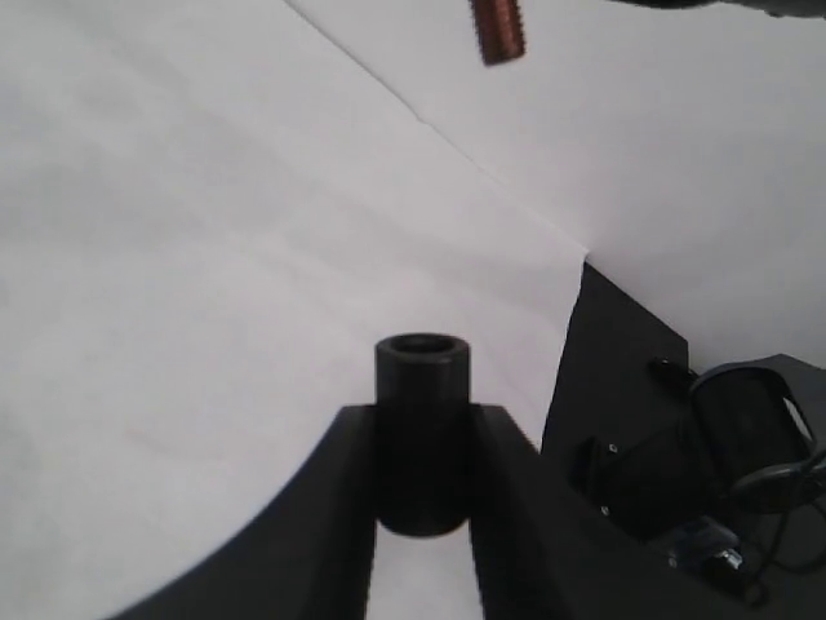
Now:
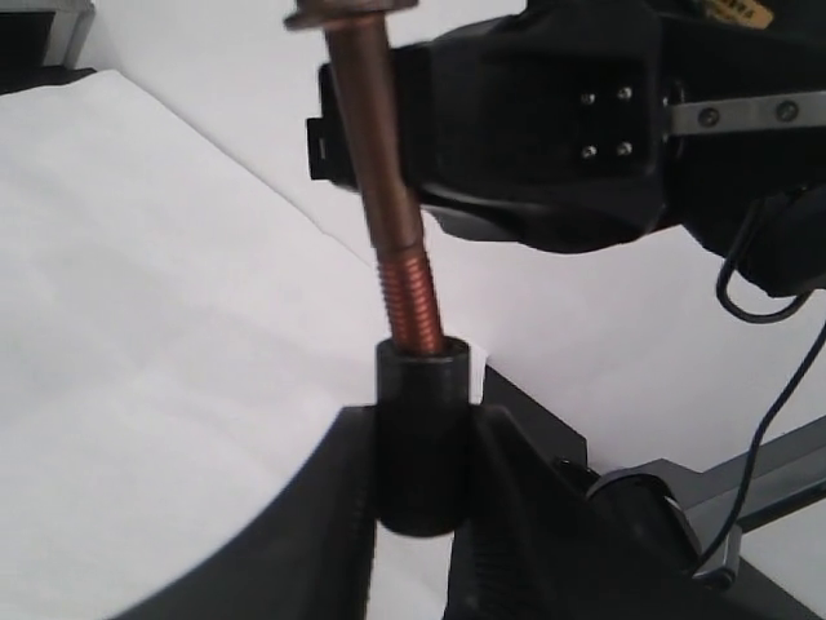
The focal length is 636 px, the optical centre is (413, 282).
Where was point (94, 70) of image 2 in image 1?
out of view
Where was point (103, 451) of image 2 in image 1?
[212, 315]
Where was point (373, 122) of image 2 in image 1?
moved
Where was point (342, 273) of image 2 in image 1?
[437, 160]
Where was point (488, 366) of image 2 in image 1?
[587, 263]
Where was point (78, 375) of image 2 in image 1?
[186, 244]
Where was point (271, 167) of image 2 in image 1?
[366, 48]
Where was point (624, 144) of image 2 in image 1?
moved
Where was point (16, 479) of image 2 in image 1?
[135, 335]
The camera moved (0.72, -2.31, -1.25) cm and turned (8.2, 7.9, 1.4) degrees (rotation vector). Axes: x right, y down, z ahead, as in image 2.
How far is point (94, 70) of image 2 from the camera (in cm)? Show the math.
In image 1: out of view, so can't triangulate
Depth ≈ 80.4 cm
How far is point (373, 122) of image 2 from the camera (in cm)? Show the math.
In image 1: it moved, so can't triangulate
Depth ≈ 9.5 cm
